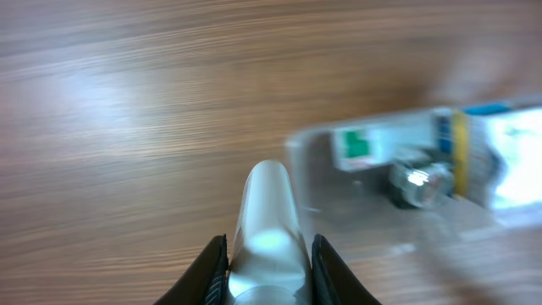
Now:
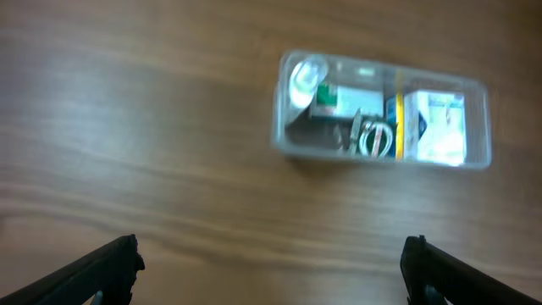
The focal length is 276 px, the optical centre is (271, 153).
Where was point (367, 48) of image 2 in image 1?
[401, 38]
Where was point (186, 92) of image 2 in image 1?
[178, 181]
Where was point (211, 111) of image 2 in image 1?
[213, 194]
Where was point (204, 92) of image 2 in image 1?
[199, 174]
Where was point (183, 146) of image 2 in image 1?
[195, 242]
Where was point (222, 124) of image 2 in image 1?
[231, 206]
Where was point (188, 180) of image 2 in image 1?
hidden
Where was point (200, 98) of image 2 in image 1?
[196, 183]
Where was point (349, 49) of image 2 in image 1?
[374, 49]
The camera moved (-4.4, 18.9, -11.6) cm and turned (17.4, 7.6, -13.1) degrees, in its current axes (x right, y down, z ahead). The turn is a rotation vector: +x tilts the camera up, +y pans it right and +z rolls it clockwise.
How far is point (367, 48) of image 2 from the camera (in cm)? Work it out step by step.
Same point in image 1: (401, 38)
Lens distortion: small
Without the rotation = (401, 38) rotated by (-17.4, -7.6, 13.1) degrees = (364, 155)
Shift in y = 155 - 48 = 107 px
Pixels from centre = 155 - 153 = 2 px
Depth = (focal length * move down - pixels from centre * move ahead) / shift = (276 * 18.9 - 2 * (-11.6)) / 107 = (5216.4 - (-23.2)) / 107 = 5239.6 / 107 = 49.0 cm
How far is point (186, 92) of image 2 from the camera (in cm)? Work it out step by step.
Same point in image 1: (178, 181)
Lens distortion: small
Without the rotation = (178, 181) rotated by (-17.4, -7.6, 13.1) degrees = (112, 245)
Shift in y = 245 - 92 = 153 px
Pixels from centre = 245 - 153 = 92 px
Depth = (focal length * move down - pixels from centre * move ahead) / shift = (276 * 18.9 - 92 * (-11.6)) / 153 = (5216.4 - (-1067.2)) / 153 = 6283.6 / 153 = 41.1 cm
